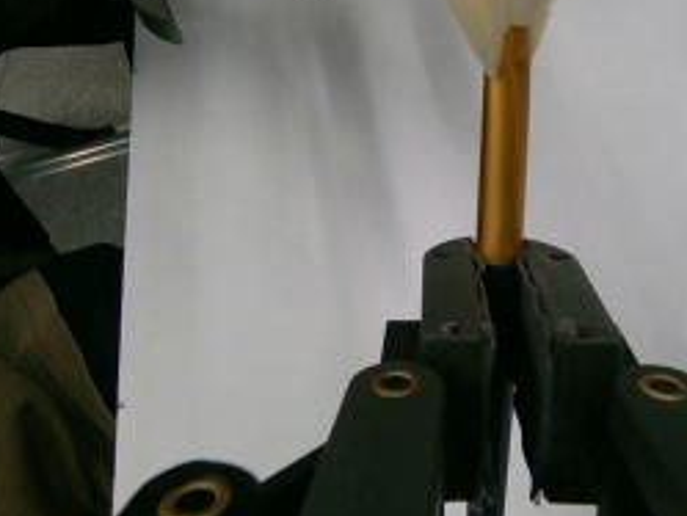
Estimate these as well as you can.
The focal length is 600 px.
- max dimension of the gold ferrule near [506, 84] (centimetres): 3.6
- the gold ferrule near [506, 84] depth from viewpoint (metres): 0.091
